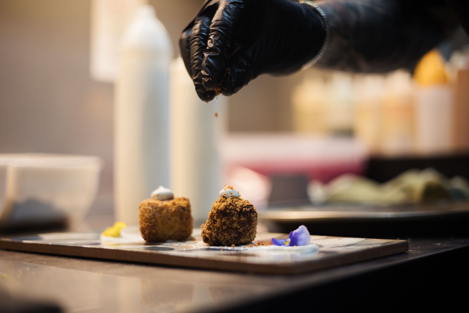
What's the camera's distance to the purple pansy flower (inches)?
Answer: 20.1
What's the camera's distance to the surface at (77,177) (inches)?
Answer: 28.9
What's the camera's distance to the white squeeze bottle @ (140,114) (inches)?
Answer: 29.6
What's the camera's distance to the surface at (133,143) (inches)?
Answer: 29.4
What's the camera's distance to the surface at (143,40) (inches)?
Answer: 29.8
